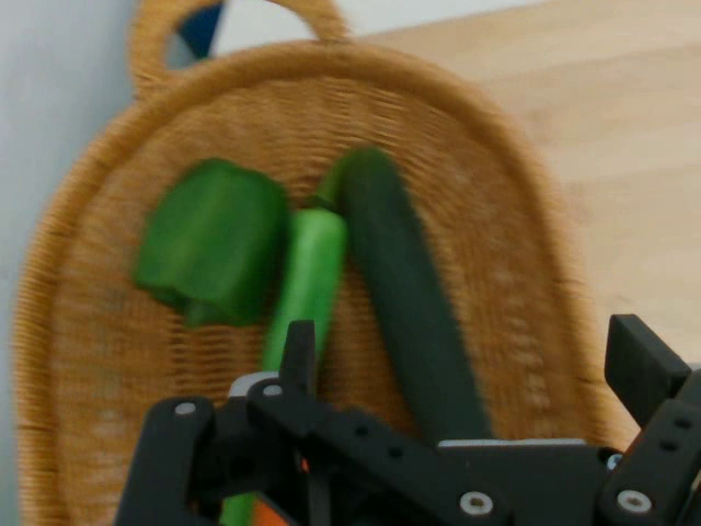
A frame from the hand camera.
What is the distance between the spot at 645,221 and the wicker basket at 99,362, measured point to point?
Answer: Close to 301mm.
What's the spatial distance between the spot at 411,133 and the spot at 137,189?
Answer: Straight line: 149mm.
What's the distance from my viewpoint to the spot at 134,294?
Answer: Approximately 365mm.
